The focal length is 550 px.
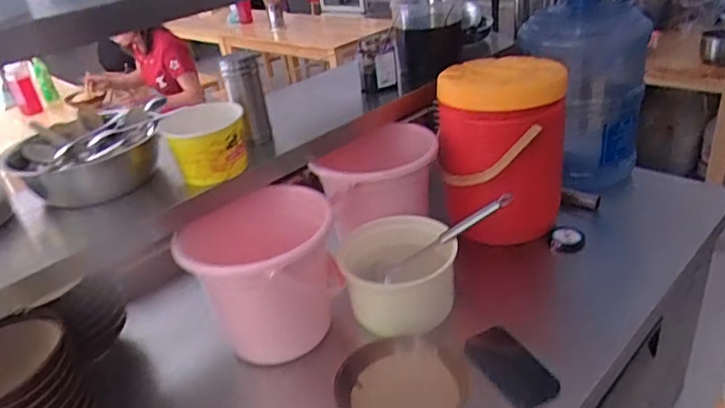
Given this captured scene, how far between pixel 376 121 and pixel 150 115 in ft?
1.415

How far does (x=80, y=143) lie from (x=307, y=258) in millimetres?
453

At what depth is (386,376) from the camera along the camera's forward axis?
2.729 ft

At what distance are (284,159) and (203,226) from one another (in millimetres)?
181

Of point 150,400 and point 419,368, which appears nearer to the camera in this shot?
point 419,368

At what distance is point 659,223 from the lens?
4.378 ft

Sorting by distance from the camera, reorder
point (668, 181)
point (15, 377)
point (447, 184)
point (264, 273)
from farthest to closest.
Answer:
point (668, 181) > point (447, 184) > point (15, 377) > point (264, 273)

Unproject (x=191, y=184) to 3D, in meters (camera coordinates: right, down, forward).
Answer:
(-0.278, -0.031, 0.889)

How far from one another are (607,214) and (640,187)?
11.1cm

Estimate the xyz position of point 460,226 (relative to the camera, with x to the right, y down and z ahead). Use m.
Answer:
(0.171, 0.040, 0.951)

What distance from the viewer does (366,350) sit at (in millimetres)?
835

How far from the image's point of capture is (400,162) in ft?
4.001

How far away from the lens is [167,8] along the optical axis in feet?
2.325

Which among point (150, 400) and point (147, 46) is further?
point (147, 46)

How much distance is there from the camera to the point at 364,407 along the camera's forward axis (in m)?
0.813

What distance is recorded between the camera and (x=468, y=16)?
1.588 m

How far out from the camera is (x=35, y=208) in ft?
2.814

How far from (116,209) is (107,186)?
5.3 centimetres

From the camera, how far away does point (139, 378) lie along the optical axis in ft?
3.609

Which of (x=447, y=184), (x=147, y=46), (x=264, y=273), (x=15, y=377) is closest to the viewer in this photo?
(x=264, y=273)

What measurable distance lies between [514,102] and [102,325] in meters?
0.842

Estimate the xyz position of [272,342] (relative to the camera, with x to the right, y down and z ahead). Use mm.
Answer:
(-150, 231, 909)
